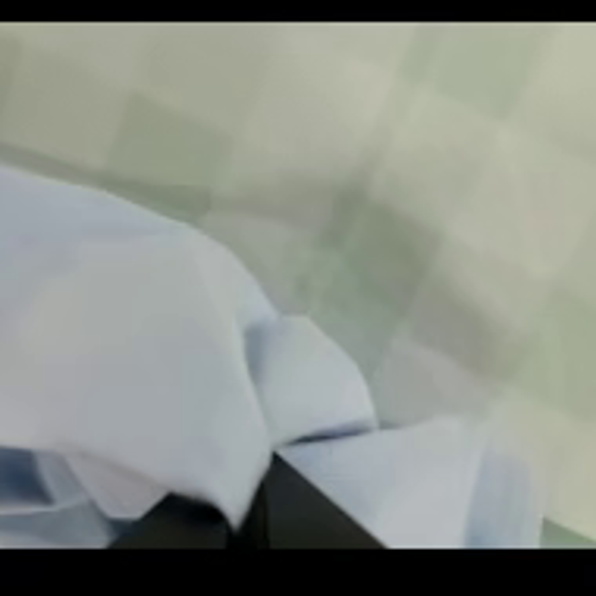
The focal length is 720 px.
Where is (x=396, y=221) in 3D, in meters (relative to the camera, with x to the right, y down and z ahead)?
(0.034, -0.026, 0.251)

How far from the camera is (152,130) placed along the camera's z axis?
24.9 centimetres

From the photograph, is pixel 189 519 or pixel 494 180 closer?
pixel 189 519

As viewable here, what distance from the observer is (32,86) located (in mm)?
247

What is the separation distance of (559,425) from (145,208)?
16.7cm

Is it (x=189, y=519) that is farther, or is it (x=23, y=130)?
(x=23, y=130)

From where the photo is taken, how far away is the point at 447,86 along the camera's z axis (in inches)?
9.40

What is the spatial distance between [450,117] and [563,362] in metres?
0.09

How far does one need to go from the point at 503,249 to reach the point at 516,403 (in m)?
0.06

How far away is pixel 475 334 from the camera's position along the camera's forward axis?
0.26m

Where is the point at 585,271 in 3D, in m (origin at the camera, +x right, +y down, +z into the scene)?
(0.096, -0.009, 0.252)

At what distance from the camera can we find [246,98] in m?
0.24

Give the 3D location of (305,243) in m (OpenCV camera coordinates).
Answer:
(0.003, -0.019, 0.254)

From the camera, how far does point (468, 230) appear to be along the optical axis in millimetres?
250

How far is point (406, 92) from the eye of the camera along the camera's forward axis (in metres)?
0.24

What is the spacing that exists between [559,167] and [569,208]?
14 mm

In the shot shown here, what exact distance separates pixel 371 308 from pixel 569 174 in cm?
7.7

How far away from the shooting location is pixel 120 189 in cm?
25.3

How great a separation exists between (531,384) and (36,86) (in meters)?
0.20

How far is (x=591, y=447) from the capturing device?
26.6cm
